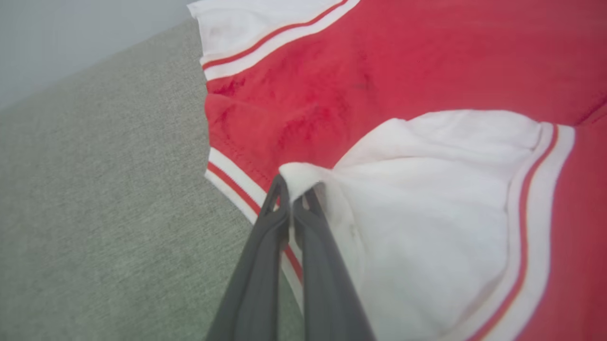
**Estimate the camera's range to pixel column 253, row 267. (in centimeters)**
6.4 centimeters.

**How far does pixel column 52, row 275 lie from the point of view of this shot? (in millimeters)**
The camera is 120 millimeters from pixel column 52, row 275.

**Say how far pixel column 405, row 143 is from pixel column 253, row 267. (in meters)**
~0.102 meters

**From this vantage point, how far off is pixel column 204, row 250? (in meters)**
Somewhere near 0.119 meters.

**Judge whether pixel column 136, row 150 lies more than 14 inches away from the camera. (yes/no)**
No

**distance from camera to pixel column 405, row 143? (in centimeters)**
It's roughly 12.7 centimeters from the lens.

